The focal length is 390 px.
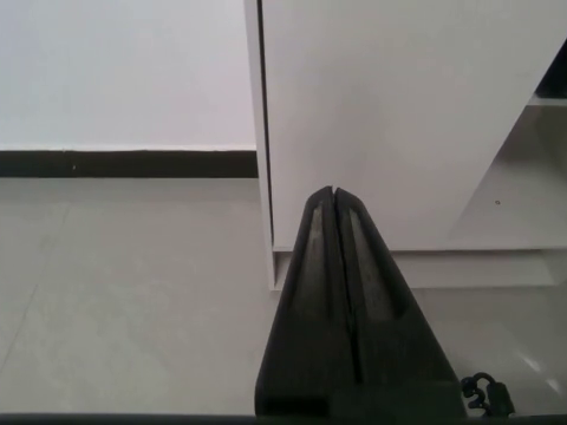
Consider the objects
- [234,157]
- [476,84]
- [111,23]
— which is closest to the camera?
[476,84]

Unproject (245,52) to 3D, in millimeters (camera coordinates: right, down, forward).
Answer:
(-64, -265, 642)

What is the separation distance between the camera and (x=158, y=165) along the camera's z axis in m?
0.823

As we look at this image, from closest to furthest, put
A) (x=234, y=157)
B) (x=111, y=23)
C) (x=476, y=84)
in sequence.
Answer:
(x=476, y=84) < (x=111, y=23) < (x=234, y=157)

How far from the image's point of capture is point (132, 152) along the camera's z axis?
2.617 ft

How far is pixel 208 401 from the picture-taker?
0.609 m

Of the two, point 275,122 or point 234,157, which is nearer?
point 275,122

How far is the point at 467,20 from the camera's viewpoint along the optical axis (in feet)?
1.037

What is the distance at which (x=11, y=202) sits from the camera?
0.816m

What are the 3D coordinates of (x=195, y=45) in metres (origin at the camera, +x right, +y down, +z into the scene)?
(-0.144, -0.272, 0.636)

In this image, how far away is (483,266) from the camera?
2.364 ft

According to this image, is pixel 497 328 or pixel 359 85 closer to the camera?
pixel 359 85

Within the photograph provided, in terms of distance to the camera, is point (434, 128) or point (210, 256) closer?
point (434, 128)

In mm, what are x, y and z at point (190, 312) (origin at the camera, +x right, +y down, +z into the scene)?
(-166, 178, 691)

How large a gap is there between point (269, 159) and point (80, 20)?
41.7 centimetres

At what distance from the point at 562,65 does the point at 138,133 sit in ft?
2.309

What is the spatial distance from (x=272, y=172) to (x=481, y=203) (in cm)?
39.7

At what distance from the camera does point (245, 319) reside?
2.244 ft

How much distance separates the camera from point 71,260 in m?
0.746

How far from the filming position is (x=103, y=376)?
0.631m

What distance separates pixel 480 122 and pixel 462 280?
1.325 ft

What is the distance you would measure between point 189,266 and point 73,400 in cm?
27.8

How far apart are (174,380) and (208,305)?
0.135 meters
